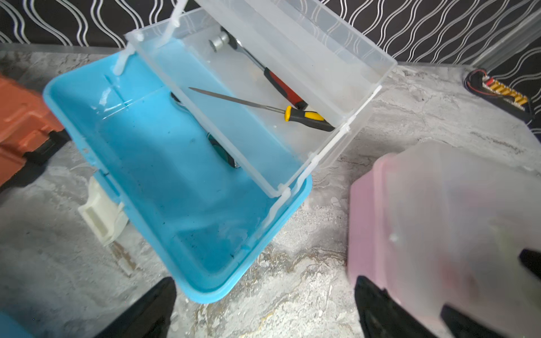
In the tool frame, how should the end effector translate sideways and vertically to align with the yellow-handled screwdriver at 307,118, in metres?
0.046 meters right / 0.030 meters up
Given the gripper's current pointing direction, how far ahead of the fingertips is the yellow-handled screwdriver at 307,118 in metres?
0.153 meters
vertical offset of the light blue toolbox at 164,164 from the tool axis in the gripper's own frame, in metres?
0.030 meters down
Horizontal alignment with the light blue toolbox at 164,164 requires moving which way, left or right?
left
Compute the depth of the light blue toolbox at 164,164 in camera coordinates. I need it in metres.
0.252 meters
